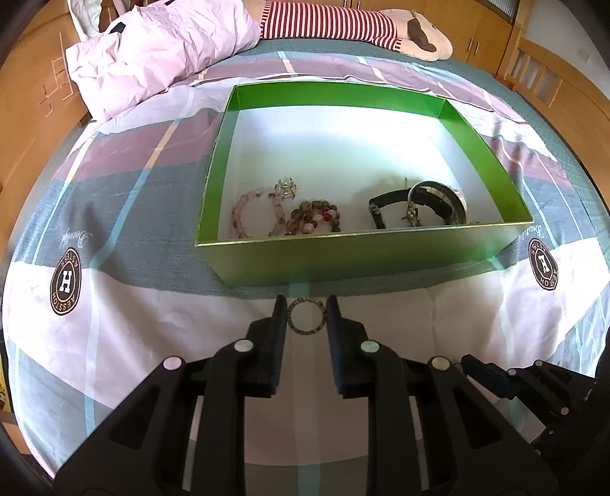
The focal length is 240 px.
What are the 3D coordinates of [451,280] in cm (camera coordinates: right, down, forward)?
(13.7, 3.5, 18.6)

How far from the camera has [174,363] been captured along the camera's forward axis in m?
0.06

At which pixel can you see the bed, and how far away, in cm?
[114,324], 14.7 cm

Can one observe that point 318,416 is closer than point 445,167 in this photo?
Yes

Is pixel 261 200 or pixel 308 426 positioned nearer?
pixel 308 426

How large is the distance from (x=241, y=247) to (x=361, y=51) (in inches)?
30.78

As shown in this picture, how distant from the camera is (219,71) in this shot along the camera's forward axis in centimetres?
41.2

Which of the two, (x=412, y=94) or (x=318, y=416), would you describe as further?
(x=412, y=94)

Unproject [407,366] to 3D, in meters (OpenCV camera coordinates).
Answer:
(0.036, 0.043, 0.068)

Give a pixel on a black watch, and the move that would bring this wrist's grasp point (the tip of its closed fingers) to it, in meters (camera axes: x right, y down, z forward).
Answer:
(398, 197), offset (0.084, -0.075, 0.066)

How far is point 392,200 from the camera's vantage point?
7.90 inches

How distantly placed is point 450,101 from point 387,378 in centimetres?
59.8

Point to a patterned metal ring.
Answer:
(307,316)

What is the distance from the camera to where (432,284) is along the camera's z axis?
185mm

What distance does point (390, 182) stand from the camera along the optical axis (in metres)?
0.24

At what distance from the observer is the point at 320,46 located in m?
0.56

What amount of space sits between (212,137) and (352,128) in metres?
0.18

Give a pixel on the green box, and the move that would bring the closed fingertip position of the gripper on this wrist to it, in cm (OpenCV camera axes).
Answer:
[342,255], offset (2.4, -2.7, 1.4)

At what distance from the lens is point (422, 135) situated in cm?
29.0

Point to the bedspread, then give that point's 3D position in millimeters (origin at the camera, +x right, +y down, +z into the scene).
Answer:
(114, 343), at (-168, 89, 142)

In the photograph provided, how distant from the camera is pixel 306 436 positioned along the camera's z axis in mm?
125

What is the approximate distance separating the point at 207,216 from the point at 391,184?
0.634ft
